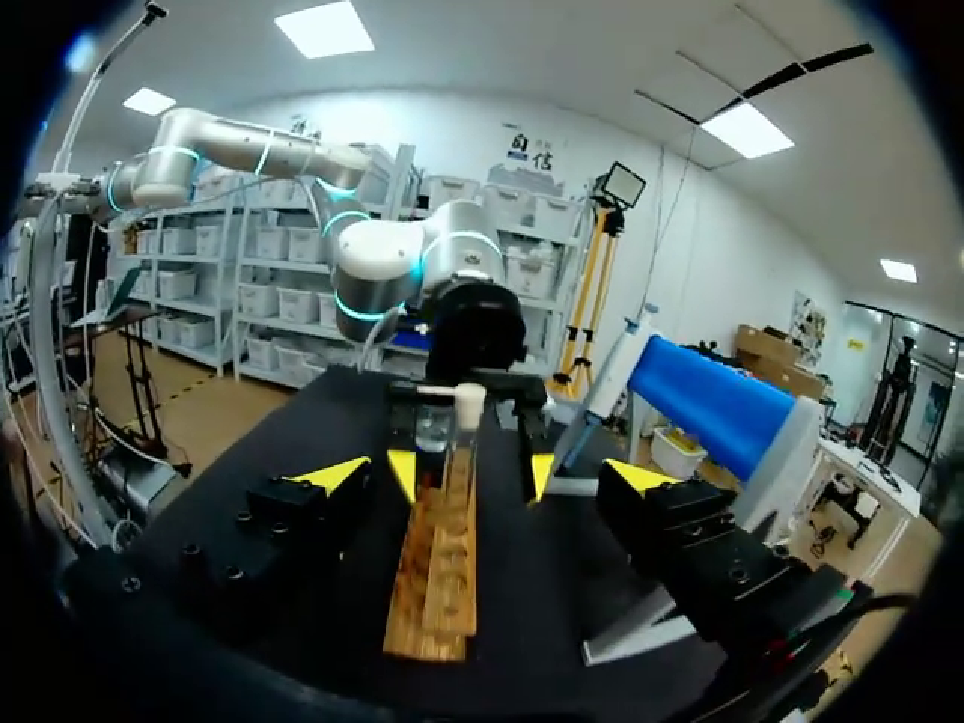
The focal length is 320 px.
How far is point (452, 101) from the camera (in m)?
2.000
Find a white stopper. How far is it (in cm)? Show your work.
Pixel: (470, 395)
Edges: (470, 383), (470, 430)
Size in the image = 430 - 383 = 47 px
Physical size ~ 3.1 cm
Depth = focal length * physical size / size in the image = 320 * 3.1 / 47 = 21.1 cm
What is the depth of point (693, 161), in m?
2.166
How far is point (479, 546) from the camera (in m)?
0.322
